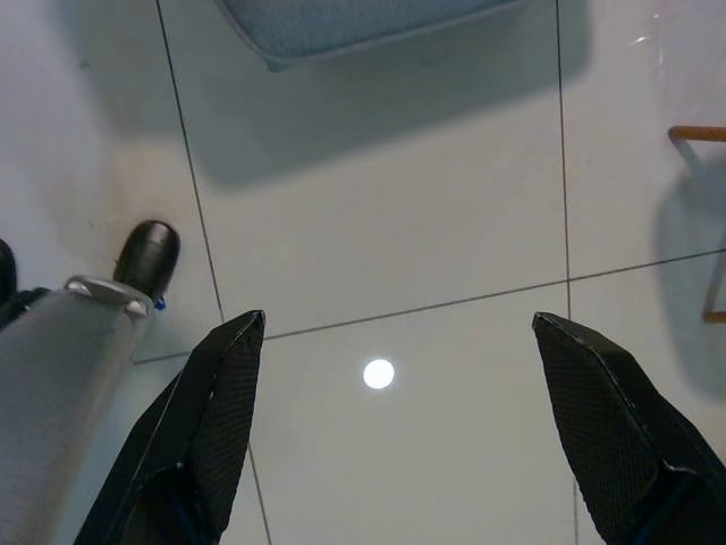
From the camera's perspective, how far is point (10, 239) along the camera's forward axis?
60.8 cm

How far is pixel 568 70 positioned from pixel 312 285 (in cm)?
53.8

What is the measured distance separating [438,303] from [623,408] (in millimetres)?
680

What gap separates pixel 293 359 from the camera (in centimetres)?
72.1

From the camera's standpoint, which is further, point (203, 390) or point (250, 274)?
point (250, 274)

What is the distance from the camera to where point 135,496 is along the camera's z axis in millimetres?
63

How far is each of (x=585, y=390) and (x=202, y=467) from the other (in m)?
0.071

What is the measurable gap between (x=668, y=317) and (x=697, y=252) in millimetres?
131

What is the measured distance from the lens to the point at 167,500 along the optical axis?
6.8 cm

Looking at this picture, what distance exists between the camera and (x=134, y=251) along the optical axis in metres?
0.611

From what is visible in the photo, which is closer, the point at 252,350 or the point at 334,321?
the point at 252,350

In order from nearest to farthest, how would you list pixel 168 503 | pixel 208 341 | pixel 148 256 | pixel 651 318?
pixel 168 503
pixel 208 341
pixel 148 256
pixel 651 318

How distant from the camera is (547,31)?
72.2cm

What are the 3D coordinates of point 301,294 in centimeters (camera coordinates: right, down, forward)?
(-9.4, 4.3, 70.0)

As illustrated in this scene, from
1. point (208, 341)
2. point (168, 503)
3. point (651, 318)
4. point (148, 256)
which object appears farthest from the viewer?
point (651, 318)

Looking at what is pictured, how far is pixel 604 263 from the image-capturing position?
0.808 m

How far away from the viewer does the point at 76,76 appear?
595 millimetres

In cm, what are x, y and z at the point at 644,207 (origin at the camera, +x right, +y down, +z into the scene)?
(50.4, -10.5, 81.2)

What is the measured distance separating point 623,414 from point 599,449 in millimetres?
12

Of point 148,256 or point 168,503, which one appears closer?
point 168,503

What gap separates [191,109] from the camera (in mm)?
627

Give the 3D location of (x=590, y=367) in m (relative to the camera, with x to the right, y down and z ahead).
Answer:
(0.044, 0.019, 0.087)

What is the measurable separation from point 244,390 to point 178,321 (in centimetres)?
62.5
